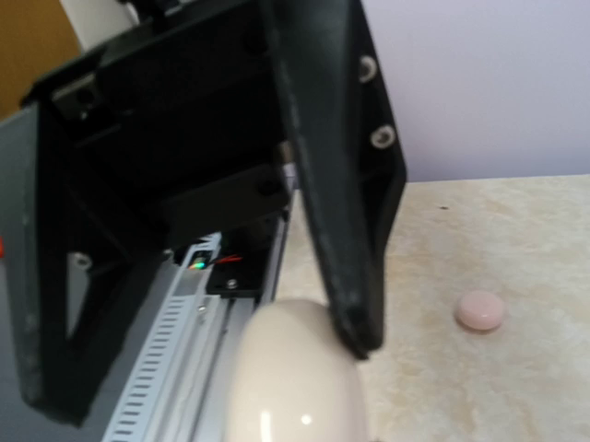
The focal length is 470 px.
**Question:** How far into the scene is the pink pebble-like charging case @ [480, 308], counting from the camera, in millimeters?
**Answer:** It's roughly 451 millimeters from the lens.

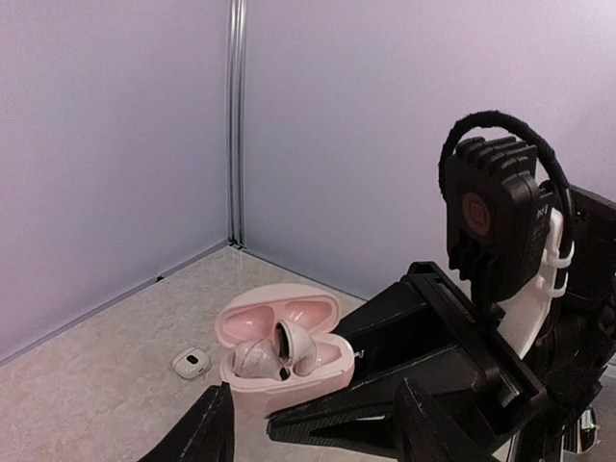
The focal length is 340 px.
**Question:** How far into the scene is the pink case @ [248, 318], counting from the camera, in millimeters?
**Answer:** It's roughly 121 millimeters from the lens.

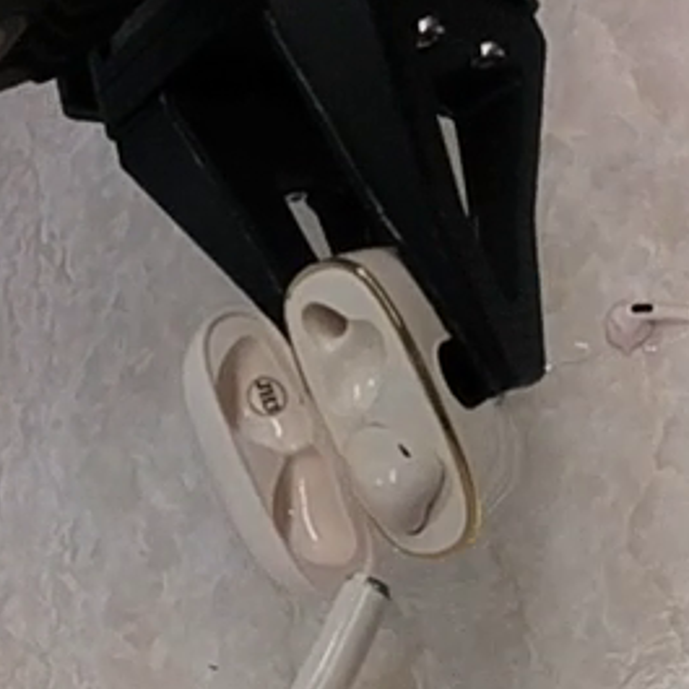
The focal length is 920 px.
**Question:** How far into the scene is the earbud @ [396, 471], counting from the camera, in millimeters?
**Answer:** It's roughly 144 millimeters from the lens.

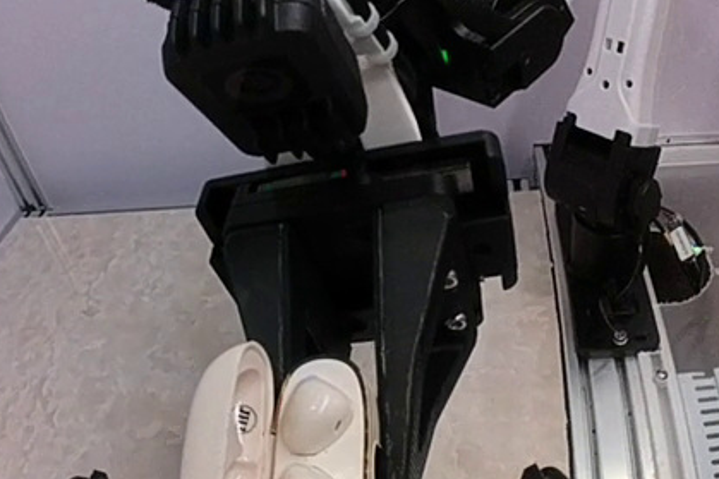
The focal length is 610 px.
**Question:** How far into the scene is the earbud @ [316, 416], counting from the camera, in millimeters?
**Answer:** It's roughly 129 millimeters from the lens.

